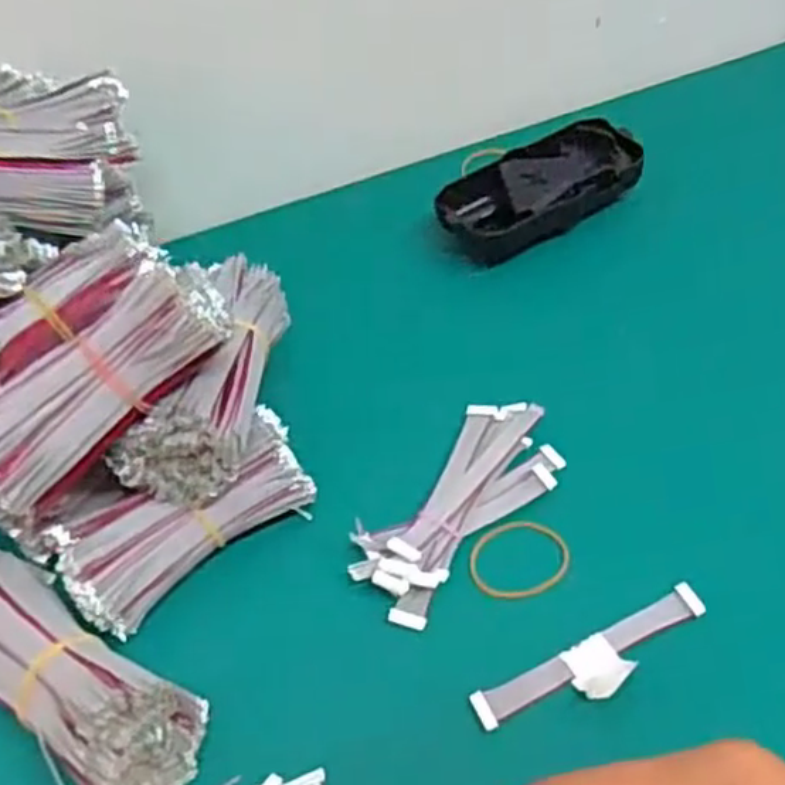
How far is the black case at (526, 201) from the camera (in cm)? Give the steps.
Edge pixels: (449, 235), (638, 141)
Actual size ≈ 11.1 cm
Size in pixels = √((638 - 449)² + (235 - 141)²) = 211 px
Focal length ≈ 920 px
Distance = focal length · actual size / size in pixels = 920 · 11.1 / 211 = 48.4 cm
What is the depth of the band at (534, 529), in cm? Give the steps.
Edge pixels: (467, 560), (571, 560)
Actual size ≈ 4.0 cm
Size in pixels = 571 - 467 = 104 px
Distance = focal length · actual size / size in pixels = 920 · 4.0 / 104 = 35.4 cm
